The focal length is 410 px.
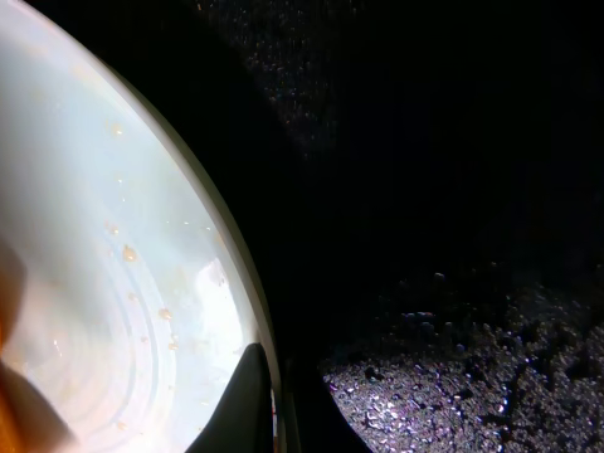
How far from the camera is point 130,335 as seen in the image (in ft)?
0.351

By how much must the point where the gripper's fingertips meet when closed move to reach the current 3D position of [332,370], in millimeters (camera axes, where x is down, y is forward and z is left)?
(1, 7, -16)

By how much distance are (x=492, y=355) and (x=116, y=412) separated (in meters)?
0.103

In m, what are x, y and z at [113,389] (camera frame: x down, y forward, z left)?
(0.047, 0.114, 0.055)

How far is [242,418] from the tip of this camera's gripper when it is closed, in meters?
0.030

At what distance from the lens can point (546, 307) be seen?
0.280 feet

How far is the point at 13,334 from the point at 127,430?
0.046m

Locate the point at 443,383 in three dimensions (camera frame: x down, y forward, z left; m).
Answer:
(0.036, 0.096, -0.032)

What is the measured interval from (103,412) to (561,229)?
127mm

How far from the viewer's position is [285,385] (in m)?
0.080

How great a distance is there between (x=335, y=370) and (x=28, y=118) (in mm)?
98

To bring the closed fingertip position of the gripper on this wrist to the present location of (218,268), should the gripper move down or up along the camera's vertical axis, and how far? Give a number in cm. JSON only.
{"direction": "up", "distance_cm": 2.5}

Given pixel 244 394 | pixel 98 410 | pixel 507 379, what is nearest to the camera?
pixel 244 394

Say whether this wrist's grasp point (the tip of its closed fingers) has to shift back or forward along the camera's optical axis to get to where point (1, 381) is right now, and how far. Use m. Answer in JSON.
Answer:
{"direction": "forward", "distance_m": 0.027}

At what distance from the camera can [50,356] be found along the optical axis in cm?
11.5

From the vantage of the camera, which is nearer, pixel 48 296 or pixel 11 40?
pixel 11 40

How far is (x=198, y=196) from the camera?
9.0 cm

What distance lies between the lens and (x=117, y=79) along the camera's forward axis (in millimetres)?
87

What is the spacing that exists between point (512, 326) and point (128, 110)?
0.094m

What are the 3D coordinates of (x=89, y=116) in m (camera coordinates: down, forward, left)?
(-0.025, 0.090, 0.049)

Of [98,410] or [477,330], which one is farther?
[98,410]

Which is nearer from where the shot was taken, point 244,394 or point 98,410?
point 244,394

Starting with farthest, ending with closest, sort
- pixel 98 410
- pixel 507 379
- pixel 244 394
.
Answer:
pixel 98 410, pixel 507 379, pixel 244 394

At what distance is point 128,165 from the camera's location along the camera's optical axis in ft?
0.300

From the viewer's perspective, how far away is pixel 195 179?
0.089 m

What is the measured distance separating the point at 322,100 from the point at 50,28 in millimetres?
65

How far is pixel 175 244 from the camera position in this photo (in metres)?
0.096
